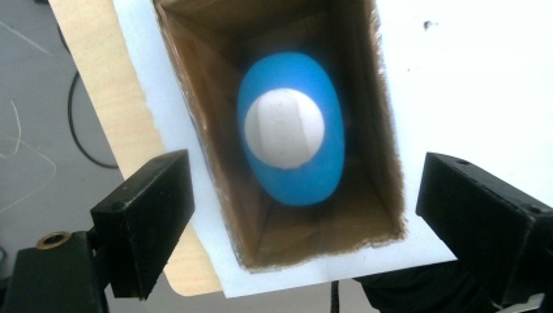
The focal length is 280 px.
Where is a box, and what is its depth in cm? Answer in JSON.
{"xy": [222, 33], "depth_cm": 21.9}
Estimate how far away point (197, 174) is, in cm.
34.3
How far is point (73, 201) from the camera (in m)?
1.19
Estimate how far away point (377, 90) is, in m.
0.14
